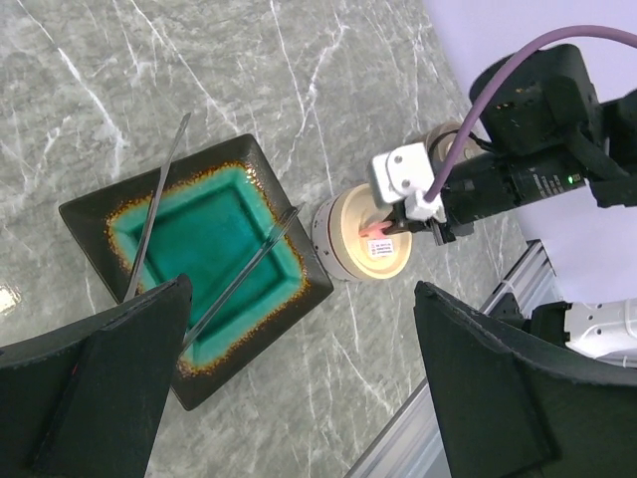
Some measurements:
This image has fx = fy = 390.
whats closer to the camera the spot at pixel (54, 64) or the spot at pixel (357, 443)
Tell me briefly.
I'd say the spot at pixel (54, 64).
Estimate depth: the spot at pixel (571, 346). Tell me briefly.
Depth: 52.2 cm.
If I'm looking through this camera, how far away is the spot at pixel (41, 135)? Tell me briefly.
Roughly 33.5 cm from the viewpoint.
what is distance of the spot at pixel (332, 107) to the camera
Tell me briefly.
It's roughly 54.5 cm from the lens.
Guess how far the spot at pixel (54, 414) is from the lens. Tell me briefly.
7.3 cm from the camera.
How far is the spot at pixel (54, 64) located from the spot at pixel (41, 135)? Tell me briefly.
Roughly 7.1 cm in a straight line.
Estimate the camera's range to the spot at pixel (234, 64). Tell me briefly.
The spot at pixel (234, 64) sits about 46.3 cm away.
